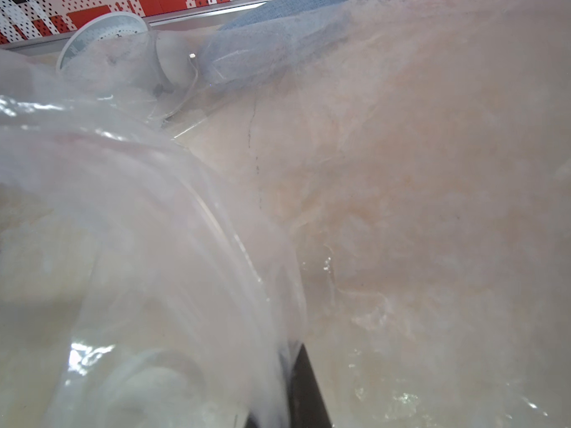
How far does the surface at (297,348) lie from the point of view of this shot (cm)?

20.6 centimeters

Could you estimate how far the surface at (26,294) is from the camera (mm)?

262 millimeters

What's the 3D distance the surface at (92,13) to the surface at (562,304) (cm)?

60.7 centimeters

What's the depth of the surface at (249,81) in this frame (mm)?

305 millimeters

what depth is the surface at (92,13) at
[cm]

39.8 centimeters

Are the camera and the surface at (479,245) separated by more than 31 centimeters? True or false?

False

